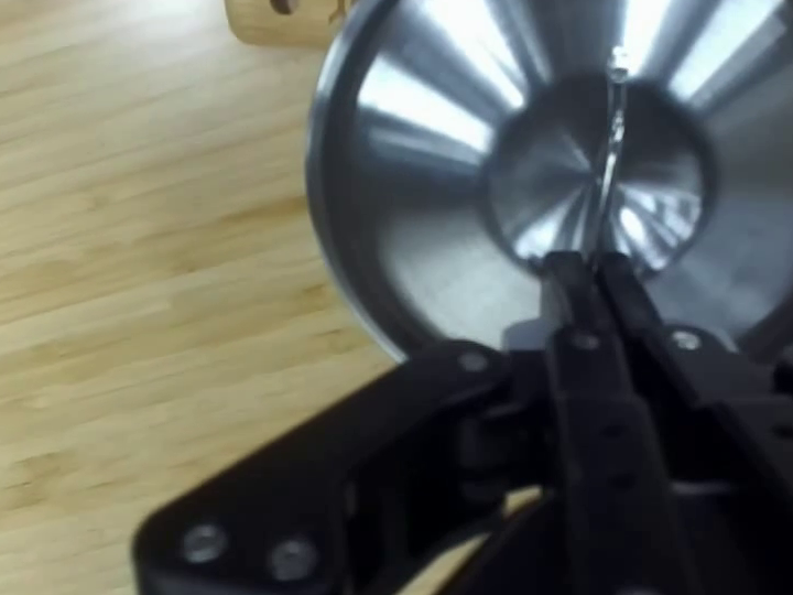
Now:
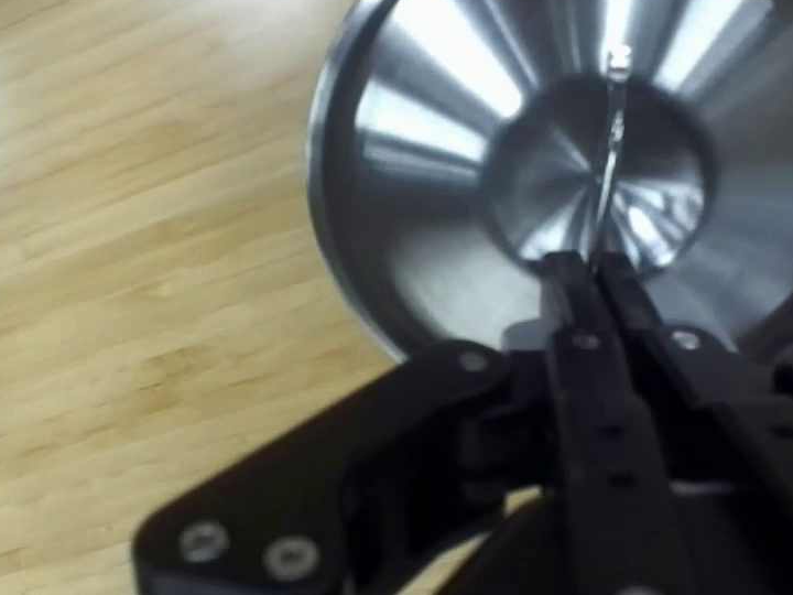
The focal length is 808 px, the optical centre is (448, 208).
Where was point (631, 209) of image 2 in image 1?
moved
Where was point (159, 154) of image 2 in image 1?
[42, 288]
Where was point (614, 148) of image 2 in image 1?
moved
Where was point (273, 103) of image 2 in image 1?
[148, 253]
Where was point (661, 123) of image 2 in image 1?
moved
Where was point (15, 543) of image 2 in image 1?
out of view
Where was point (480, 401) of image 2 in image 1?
on the gripper
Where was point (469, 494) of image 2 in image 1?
on the gripper
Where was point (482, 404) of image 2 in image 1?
on the gripper
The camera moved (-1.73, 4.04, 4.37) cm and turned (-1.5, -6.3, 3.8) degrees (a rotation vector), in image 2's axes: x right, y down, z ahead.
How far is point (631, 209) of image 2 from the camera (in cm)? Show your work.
Match in image 1: it moved, so can't triangulate
Depth ~ 18.3 cm
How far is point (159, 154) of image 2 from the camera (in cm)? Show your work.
Match in image 1: (42, 288)
Lens distortion: small
Without the rotation = (42, 288) rotated by (1.5, 6.3, -3.8) degrees = (154, 286)
Shift in y = 286 - 154 = 132 px
Pixels from centre = 286 - 208 = 78 px
Depth = (focal length * move down - pixels from centre * move ahead) / shift = (808 * 4.04 - 78 * 4.37) / 132 = (3264.32 - 340.86) / 132 = 2923.46 / 132 = 22.1 cm
